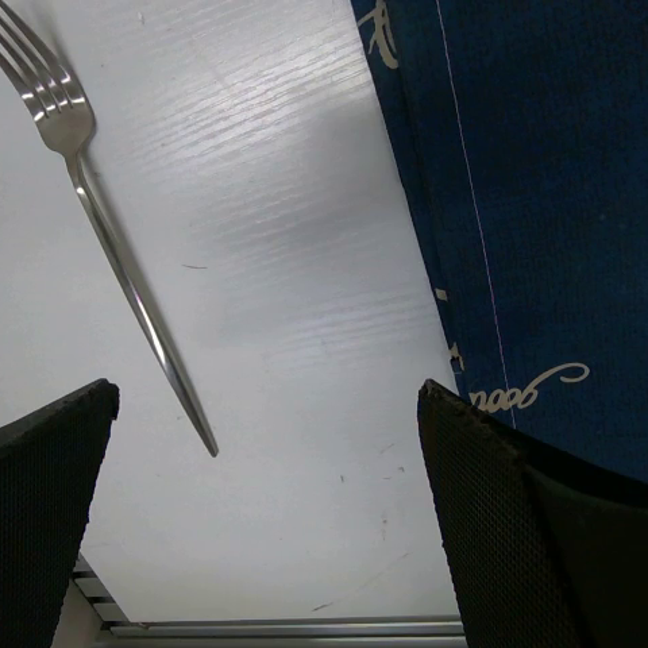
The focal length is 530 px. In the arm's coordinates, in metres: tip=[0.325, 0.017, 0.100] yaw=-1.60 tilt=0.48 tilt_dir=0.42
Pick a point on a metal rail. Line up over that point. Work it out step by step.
Metal rail: pixel (284, 628)
Going straight down, the gripper lands at: (317, 278)
Gap right in the picture ≈ -0.017 m
Gap up in the picture ≈ -0.256 m
Picture right, in the arm's axes = (cos(yaw), sin(yaw)) = (cos(-1.60), sin(-1.60)) = (-0.029, -1.000)
Picture up, in the arm's axes = (-sin(yaw), cos(yaw)) = (1.000, -0.029)
Move = gap right × picture right + gap up × picture up = -0.017 × (-0.029, -1.000) + (-0.256) × (1.000, -0.029) = (-0.256, 0.024) m
Goal = tip + move = (0.325, 0.017) + (-0.256, 0.024) = (0.069, 0.041) m
Length of the move = √((-0.256)² + 0.024²) = 0.257 m
Lined up to begin with (within 0.02 m)? 0.257 ≥ 0.02, so no
